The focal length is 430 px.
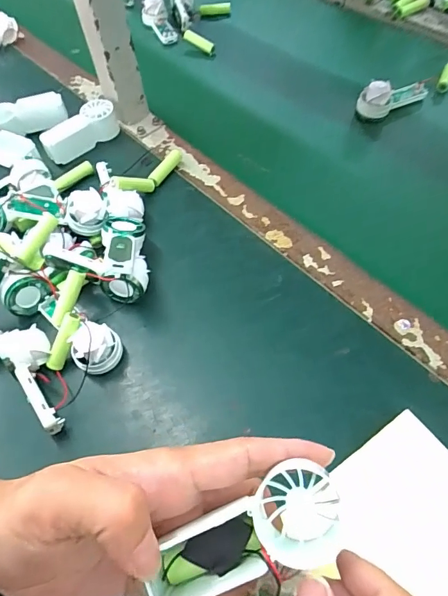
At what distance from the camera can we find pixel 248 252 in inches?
17.08

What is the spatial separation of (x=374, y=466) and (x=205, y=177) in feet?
1.150

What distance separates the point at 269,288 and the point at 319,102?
29.9 cm

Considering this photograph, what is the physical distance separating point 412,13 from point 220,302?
1.883 ft

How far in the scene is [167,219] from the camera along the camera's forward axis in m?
0.466

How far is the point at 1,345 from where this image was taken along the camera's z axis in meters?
0.356

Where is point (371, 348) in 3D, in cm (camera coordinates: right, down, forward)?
(12.6, 4.3, 36.4)

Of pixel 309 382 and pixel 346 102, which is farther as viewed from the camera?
pixel 346 102

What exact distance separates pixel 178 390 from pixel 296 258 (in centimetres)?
17.0

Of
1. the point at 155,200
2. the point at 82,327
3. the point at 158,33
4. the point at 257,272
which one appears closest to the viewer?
the point at 82,327

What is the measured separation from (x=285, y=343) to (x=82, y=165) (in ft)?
1.071

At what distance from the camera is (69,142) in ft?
1.705

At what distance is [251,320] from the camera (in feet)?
1.292

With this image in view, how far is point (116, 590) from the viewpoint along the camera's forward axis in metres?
0.211

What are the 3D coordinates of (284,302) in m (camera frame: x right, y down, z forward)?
(0.056, 0.004, 0.399)

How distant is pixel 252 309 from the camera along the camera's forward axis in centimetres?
40.0

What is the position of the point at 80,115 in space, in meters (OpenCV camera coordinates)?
(-0.177, -0.226, 0.530)

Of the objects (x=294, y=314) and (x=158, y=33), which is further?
(x=158, y=33)

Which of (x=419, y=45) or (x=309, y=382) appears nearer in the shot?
(x=309, y=382)

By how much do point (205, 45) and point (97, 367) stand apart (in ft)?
1.774

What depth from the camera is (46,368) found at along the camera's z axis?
36.8 cm

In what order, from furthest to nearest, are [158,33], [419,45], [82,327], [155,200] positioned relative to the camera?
[158,33], [419,45], [155,200], [82,327]

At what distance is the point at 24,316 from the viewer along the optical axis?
15.74 inches
